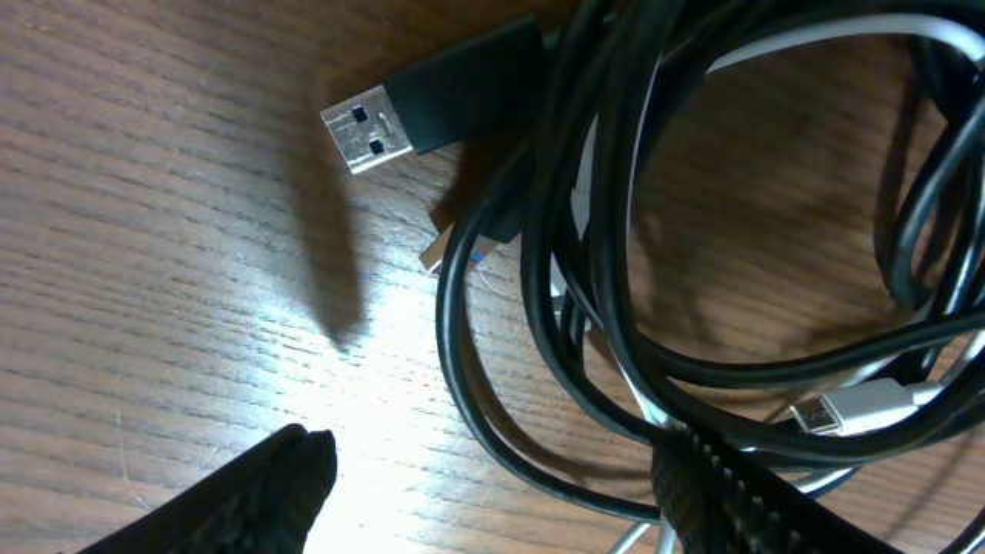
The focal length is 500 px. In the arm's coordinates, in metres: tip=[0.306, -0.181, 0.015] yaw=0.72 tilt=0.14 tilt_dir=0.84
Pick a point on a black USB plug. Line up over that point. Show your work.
Black USB plug: at (416, 113)
Spot straight below the gripper: (478, 376)
Offset right in the image ≈ -0.012 m
Offset up in the image ≈ 0.059 m
Image right, in the arm's axes = (cos(yaw), sin(yaw)) = (cos(0.72), sin(0.72)) = (0.752, 0.659)
Image up, in the arm's axes = (-sin(yaw), cos(yaw)) = (-0.659, 0.752)
Move = offset right × image right + offset up × image up = -0.012 × (0.752, 0.659) + 0.059 × (-0.659, 0.752) = (-0.048, 0.036) m
Target = tip + move = (0.306, -0.181) + (-0.048, 0.036) = (0.258, -0.145) m
Distance to move = √((-0.048)² + 0.036²) = 0.060 m
Lined up before the move (within 0.02 m)? 0.060 ≥ 0.02, so no
